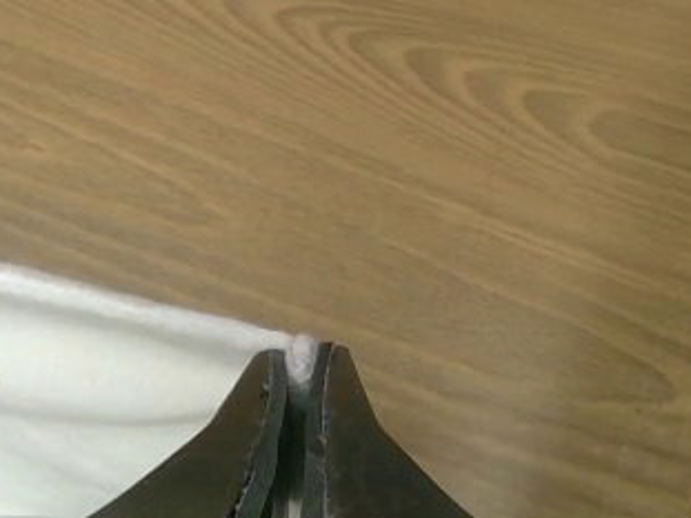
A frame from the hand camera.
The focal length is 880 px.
Q: In this picture, how far from the camera is the surface at (394,112)?
A: About 29.0 cm
Q: Guess how far the surface at (236,403) is from the lens.
A: About 11.5 cm
Q: Of the surface at (205,441) and the surface at (23,432), which lies nearer to the camera?
A: The surface at (205,441)
Q: Please report the distance between the lens and the surface at (618,34).
A: About 29.4 cm
Q: Tell me the distance between the camera and the surface at (156,396).
A: About 26.1 cm
